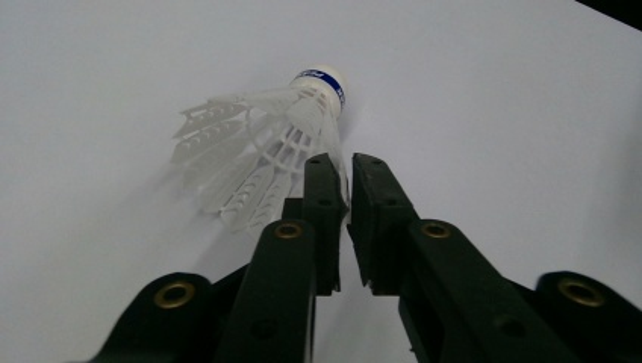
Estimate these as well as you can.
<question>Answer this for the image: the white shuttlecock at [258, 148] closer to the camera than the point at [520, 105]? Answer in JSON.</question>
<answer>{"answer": true}</answer>
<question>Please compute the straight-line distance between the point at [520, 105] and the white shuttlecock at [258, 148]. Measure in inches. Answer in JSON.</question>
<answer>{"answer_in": 6.0}</answer>
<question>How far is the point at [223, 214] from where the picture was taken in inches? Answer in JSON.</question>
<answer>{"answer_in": 5.0}</answer>
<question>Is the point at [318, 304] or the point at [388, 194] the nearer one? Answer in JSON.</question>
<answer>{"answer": "point at [388, 194]"}</answer>
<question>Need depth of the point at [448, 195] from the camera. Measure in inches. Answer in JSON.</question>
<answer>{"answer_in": 6.0}</answer>
